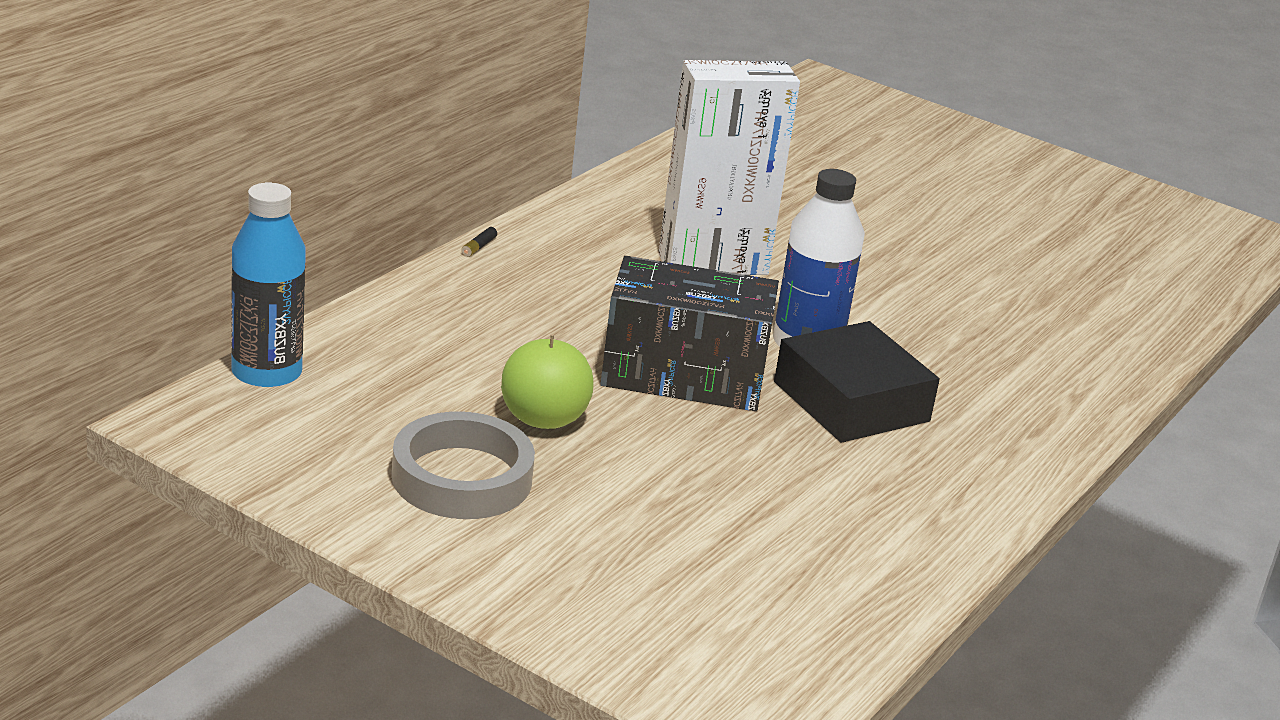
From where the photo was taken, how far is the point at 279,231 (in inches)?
55.42

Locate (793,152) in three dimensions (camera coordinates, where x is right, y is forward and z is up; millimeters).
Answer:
(150, 1926, 203)

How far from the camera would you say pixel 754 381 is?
149.2 centimetres

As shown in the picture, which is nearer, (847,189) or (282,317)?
(282,317)

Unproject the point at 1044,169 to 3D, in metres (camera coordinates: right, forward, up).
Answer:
(0.401, 1.958, 0.189)

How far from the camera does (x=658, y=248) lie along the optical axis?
1720mm

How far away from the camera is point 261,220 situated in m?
1.404

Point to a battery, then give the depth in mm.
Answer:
(479, 241), 1675 mm

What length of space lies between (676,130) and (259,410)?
43.7 cm

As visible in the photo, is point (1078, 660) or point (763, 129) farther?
point (1078, 660)

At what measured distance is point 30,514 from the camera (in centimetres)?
182.6

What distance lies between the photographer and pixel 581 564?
1.316 metres

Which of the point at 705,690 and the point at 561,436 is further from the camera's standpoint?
the point at 561,436

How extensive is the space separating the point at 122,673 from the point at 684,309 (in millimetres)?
877

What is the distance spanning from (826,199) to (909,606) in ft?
1.193

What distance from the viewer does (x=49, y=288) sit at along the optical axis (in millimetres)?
1737

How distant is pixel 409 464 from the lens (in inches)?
53.20

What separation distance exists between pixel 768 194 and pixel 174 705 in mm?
876
